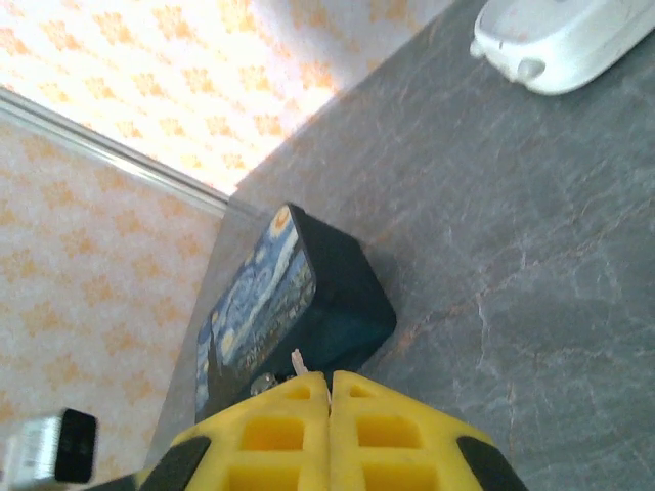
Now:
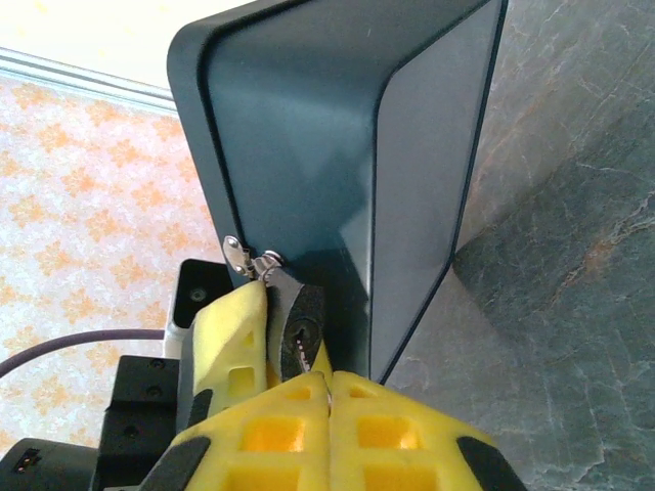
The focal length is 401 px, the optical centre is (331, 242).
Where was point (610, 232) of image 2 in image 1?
[411, 329]
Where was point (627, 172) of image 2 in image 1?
[423, 297]
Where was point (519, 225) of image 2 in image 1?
hidden
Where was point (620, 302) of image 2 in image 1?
[411, 372]
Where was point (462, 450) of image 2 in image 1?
on the gripper
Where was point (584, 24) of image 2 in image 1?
[413, 201]
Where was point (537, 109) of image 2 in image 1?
[383, 242]
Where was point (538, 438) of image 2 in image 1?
hidden
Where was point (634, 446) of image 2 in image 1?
hidden
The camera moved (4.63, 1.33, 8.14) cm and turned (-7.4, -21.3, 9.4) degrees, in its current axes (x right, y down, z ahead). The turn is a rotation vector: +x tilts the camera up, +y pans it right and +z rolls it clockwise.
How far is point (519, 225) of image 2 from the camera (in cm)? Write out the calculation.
Match in image 1: hidden, so can't triangulate
Depth by eye ≈ 21.2 cm
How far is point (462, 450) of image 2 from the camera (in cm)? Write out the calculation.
Match in image 1: it moves with the camera, so can't triangulate
Depth by eye ≈ 6.0 cm
